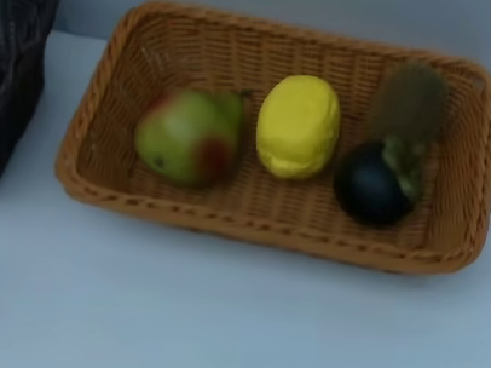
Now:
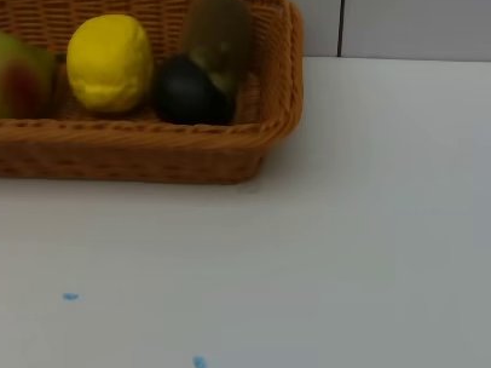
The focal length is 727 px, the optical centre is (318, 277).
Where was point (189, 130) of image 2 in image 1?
[372, 248]
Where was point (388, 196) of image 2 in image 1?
out of view
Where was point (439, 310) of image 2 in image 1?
out of view
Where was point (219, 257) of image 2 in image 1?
out of view
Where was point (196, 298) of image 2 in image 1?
out of view
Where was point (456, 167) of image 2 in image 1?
out of view
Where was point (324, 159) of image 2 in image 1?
out of view
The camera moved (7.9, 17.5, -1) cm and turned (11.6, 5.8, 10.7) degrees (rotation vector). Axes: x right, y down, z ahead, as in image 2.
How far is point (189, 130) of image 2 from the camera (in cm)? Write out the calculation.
Match in image 1: (372, 248)
Lens distortion: small
Without the rotation = (372, 248) rotated by (-11.6, -5.8, -10.7) degrees = (306, 393)
Disparity in y = 393 - 130 = 263 px
Pixels from centre = 393 - 277 = 116 px
Depth = (focal length * move down - pixels from centre * move ahead) / disparity = (727 * 17.5 - 116 * (-1)) / 263 = (12722.5 - (-116)) / 263 = 12838.5 / 263 = 48.8 cm
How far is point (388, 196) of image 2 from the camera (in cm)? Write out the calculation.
Match in image 1: out of view, so can't triangulate
Depth by eye: about 54.4 cm
